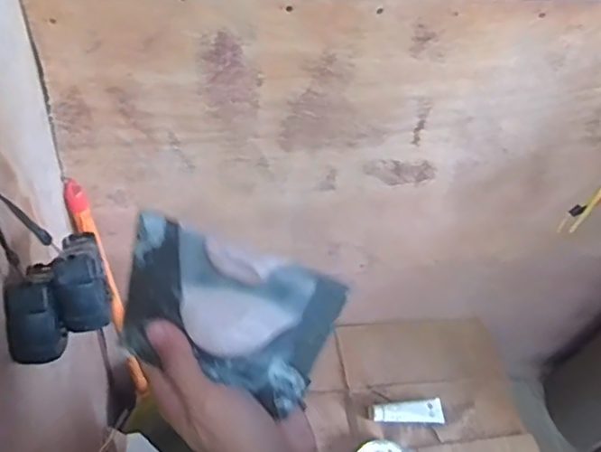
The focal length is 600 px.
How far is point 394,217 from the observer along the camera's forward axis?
1057 millimetres

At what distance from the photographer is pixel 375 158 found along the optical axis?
920 millimetres

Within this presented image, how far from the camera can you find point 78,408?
2.733 feet

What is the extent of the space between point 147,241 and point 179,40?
14.91 inches

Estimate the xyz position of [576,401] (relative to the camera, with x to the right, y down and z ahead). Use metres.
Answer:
(0.836, 0.532, 1.819)

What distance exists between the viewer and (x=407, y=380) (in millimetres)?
1323

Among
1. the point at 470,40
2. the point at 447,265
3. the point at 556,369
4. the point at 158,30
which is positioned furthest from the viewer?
the point at 556,369

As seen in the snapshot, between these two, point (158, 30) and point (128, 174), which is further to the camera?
point (128, 174)

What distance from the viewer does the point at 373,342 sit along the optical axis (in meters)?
1.332

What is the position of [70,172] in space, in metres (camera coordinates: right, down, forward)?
(-0.315, -0.074, 0.824)

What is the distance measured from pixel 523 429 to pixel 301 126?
881 mm

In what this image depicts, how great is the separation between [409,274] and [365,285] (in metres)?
0.114

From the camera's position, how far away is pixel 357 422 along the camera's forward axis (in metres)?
1.256

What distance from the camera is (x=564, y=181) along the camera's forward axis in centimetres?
105.7

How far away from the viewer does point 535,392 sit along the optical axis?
1.832 m

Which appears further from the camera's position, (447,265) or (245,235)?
(447,265)

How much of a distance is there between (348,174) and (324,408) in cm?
55.1

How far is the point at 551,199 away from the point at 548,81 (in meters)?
0.294

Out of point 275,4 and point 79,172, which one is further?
point 79,172

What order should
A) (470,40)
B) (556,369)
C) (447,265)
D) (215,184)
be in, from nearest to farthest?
(470,40), (215,184), (447,265), (556,369)

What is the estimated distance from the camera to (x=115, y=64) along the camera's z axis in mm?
696

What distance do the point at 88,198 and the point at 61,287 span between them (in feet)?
1.201

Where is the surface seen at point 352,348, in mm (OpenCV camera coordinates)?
(113, 267, 1312)
